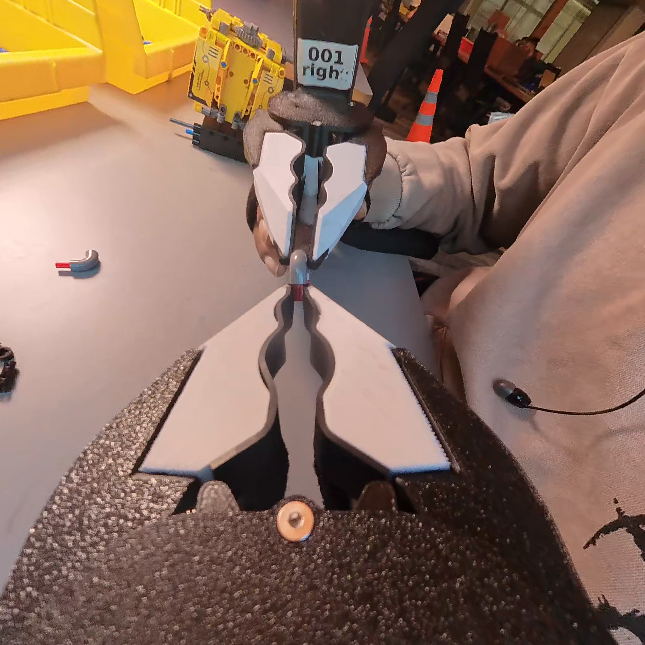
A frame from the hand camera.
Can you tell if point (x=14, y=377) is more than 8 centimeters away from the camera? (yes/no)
yes
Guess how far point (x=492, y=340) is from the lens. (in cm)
23.8 centimeters
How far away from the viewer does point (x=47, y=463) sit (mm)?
141 millimeters
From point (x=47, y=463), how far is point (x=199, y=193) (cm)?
26.0 centimeters
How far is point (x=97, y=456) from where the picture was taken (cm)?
6.3 centimeters
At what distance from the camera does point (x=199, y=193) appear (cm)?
31.0 centimeters
